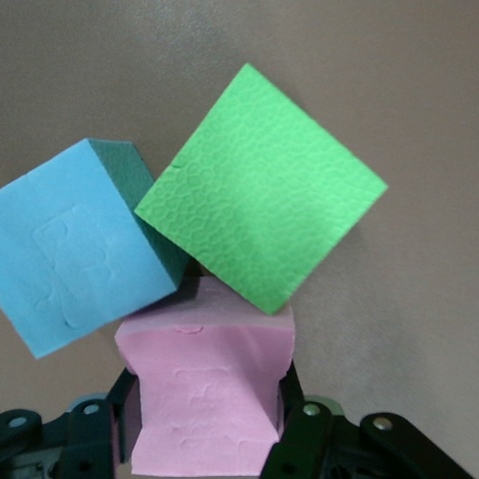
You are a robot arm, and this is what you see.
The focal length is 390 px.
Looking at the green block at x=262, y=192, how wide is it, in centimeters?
5.9 cm.
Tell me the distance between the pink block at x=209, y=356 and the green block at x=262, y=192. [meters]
0.059 m.
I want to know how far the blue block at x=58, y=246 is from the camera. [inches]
5.3 in.
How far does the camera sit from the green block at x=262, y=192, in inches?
5.0 in.
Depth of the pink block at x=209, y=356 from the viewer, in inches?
5.2 in.
